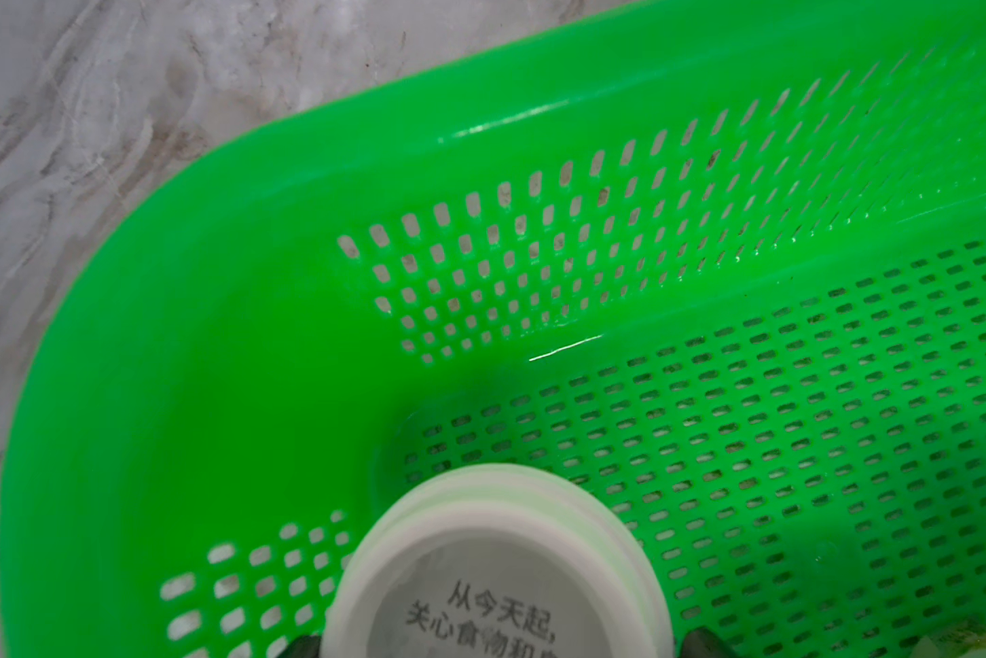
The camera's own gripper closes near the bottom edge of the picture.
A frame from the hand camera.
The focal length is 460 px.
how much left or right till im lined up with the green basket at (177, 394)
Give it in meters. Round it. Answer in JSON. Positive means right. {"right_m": -0.07}
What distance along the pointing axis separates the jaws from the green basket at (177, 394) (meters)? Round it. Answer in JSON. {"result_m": 0.02}
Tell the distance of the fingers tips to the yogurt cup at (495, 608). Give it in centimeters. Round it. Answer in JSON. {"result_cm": 2}
